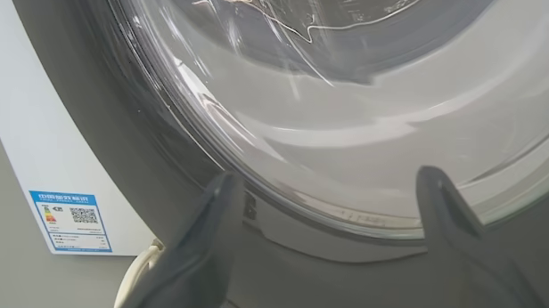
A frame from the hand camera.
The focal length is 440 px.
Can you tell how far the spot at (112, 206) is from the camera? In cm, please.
50.1
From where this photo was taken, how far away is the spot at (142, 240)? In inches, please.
21.3
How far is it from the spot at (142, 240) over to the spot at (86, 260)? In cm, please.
8.8
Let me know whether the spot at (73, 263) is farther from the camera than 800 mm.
no
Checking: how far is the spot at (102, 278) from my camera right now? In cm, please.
56.6
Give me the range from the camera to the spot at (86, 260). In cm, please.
57.9
